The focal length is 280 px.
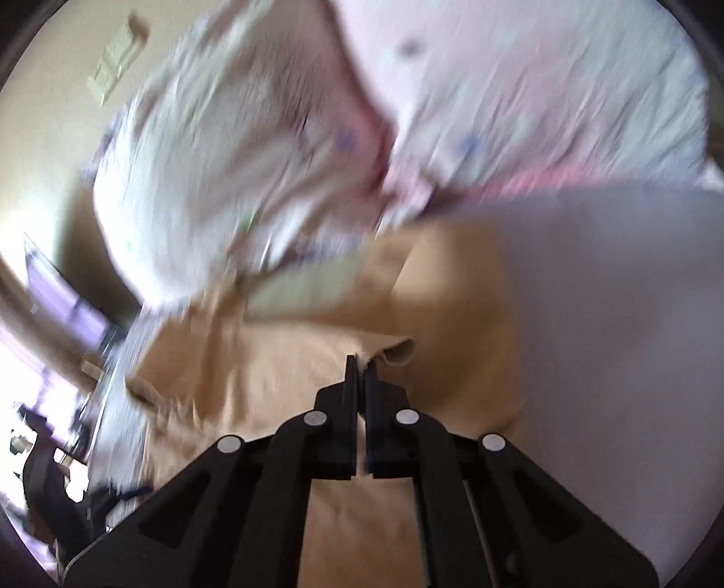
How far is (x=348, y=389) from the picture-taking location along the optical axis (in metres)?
0.097

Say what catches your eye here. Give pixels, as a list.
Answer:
- switch plate (118, 59)

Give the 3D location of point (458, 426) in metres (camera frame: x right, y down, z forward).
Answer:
(0.054, 0.069, 0.135)

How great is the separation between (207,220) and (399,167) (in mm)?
226

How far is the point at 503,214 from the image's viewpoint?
0.754 feet

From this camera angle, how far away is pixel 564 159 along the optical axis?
0.650ft

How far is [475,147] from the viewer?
212 mm

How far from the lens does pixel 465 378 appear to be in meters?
0.153

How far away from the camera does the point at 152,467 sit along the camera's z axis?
220 millimetres

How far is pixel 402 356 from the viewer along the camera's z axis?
0.160 meters

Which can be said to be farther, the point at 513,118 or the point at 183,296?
the point at 183,296

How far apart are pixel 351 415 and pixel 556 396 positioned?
123 mm

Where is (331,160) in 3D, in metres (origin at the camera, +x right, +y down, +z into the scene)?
(-0.030, -0.143, 0.261)

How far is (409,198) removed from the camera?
270 mm

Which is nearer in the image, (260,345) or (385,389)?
(385,389)

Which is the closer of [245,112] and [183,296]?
[245,112]

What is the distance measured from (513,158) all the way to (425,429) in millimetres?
258

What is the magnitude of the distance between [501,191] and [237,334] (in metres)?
0.322
